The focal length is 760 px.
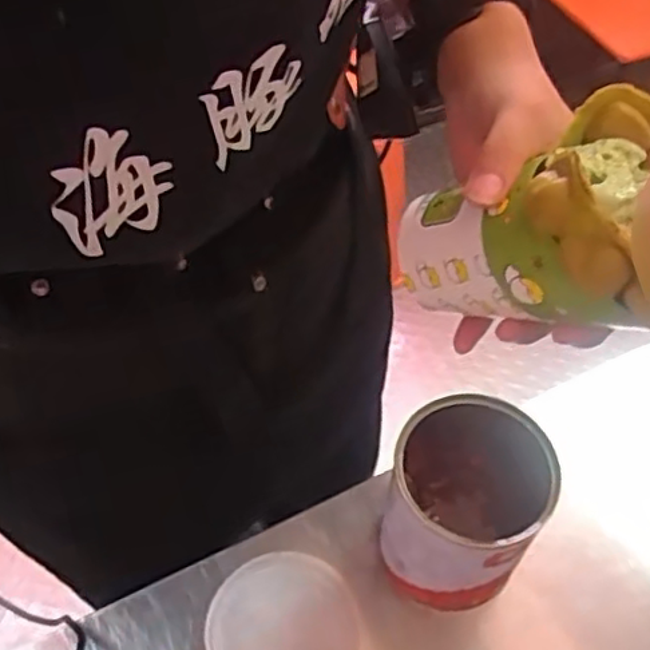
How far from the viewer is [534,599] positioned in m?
0.945

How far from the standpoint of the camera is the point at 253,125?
11.90 inches

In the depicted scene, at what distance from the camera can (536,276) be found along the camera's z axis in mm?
283

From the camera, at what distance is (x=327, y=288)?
51.4cm

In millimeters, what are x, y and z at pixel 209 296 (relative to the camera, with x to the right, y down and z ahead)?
(-64, -16, 428)

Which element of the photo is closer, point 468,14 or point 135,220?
point 135,220

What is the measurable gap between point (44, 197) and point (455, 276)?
6.37 inches

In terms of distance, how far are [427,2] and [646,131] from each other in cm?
15.4

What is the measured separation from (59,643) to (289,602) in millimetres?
153

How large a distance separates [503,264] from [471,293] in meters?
0.027

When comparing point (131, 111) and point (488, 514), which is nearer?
point (131, 111)

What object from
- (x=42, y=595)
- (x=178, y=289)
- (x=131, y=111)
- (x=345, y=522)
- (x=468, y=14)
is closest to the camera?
(x=131, y=111)

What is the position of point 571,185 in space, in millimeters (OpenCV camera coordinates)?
(86, -48, 258)

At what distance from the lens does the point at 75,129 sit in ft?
0.835

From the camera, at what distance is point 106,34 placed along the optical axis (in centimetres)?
23.4

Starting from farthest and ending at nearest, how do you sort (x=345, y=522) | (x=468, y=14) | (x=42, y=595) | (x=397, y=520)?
(x=42, y=595) > (x=345, y=522) > (x=397, y=520) > (x=468, y=14)

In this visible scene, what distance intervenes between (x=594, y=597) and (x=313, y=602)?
1.875 feet

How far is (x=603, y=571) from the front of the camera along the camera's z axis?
0.958m

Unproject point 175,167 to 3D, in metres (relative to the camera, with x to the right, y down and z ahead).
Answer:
(-0.057, -0.060, 0.292)

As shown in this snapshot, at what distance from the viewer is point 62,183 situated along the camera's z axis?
0.262 metres

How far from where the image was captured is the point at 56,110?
24.6cm

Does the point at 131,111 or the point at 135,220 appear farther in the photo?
the point at 135,220

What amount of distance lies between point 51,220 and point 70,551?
42.3 centimetres
